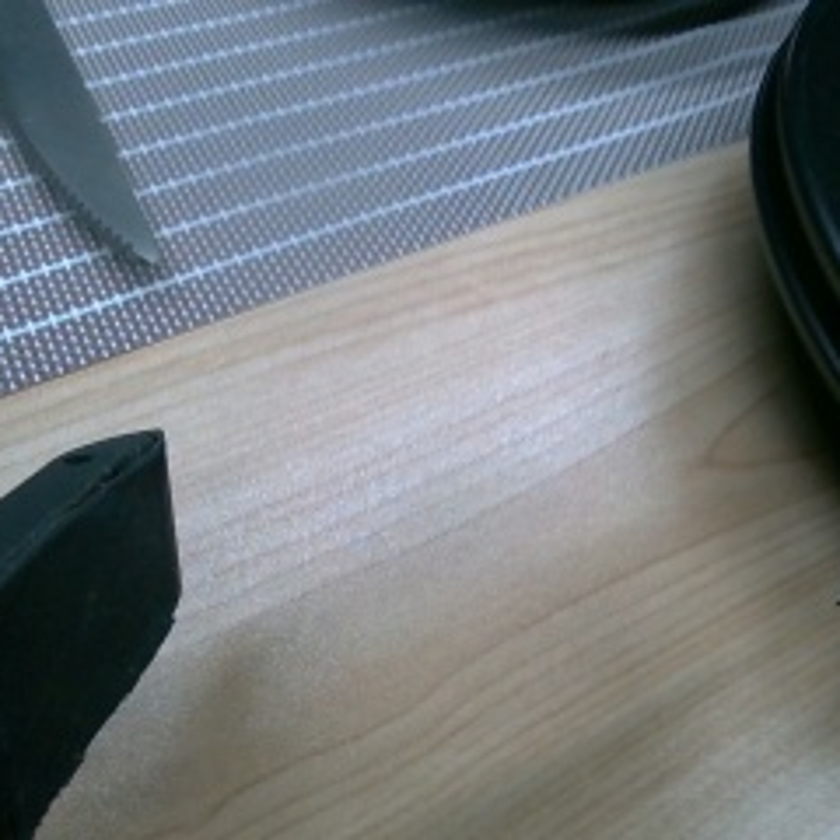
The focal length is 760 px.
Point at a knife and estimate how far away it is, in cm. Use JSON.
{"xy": [19, 54], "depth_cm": 16.6}
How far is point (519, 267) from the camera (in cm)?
15.5
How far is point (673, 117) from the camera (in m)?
0.186
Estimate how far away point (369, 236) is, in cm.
15.5
